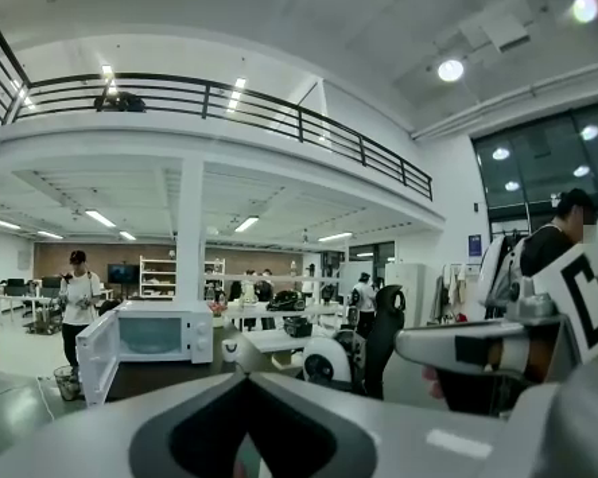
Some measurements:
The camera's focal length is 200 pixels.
distance from camera to the spot at pixel (263, 341)	2.20 meters
d_depth(the spot at pixel (422, 164), the microwave near (164, 334))	4.30 meters
the spot at pixel (235, 101) to the microwave near (164, 334) dist	2.87 meters
depth reading for the spot at pixel (146, 314)	0.61 meters
depth reading for the spot at pixel (235, 101)	2.44 meters
camera range to the spot at pixel (171, 369)	0.58 meters
line length the spot at pixel (263, 341) to the spot at pixel (422, 164)	5.45 meters
the spot at pixel (237, 203) distance from lens	3.77 meters
